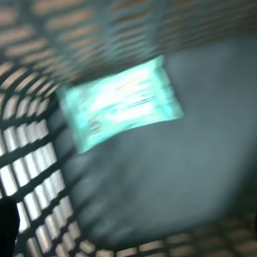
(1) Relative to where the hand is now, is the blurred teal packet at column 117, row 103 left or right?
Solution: Left
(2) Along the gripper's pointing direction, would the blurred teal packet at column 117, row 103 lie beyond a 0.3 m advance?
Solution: Nope
